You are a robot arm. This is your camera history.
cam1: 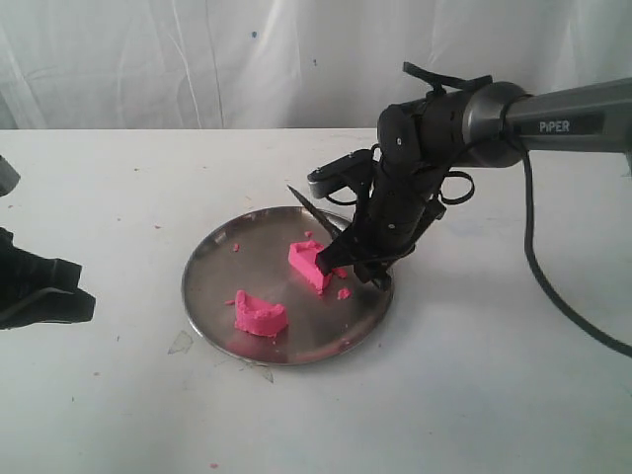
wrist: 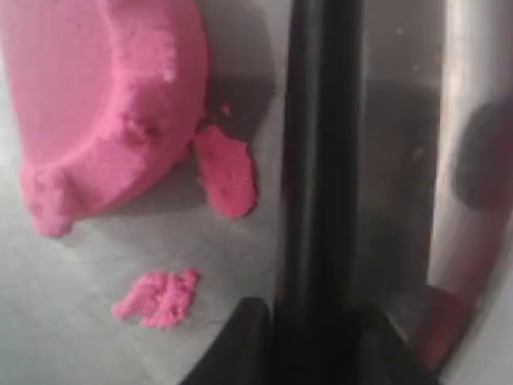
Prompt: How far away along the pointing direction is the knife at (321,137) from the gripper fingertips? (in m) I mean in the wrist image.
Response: 0.006m

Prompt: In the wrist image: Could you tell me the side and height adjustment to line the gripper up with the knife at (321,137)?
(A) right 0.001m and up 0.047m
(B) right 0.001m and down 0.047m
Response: A

